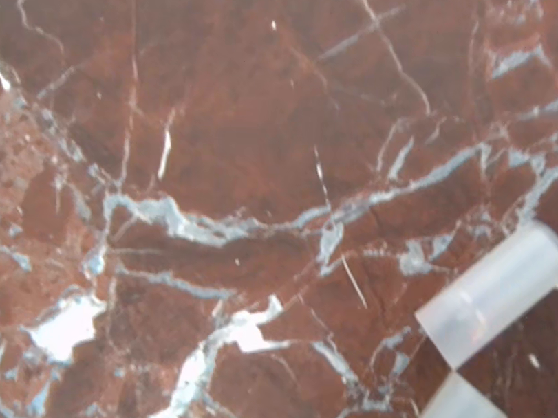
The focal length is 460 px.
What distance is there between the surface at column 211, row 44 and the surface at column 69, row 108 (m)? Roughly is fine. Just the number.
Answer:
0.05
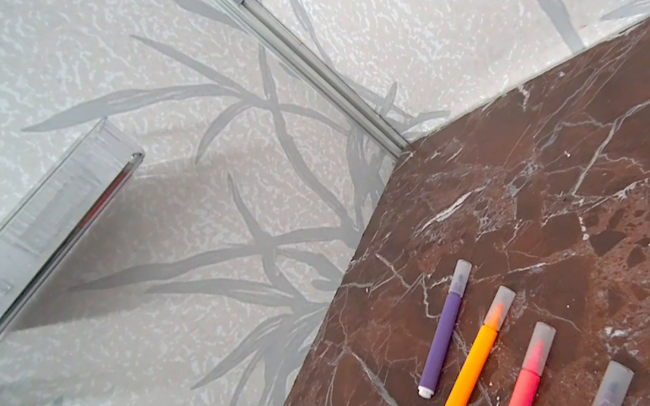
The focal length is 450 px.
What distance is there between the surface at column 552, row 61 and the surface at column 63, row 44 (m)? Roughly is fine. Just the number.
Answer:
0.65
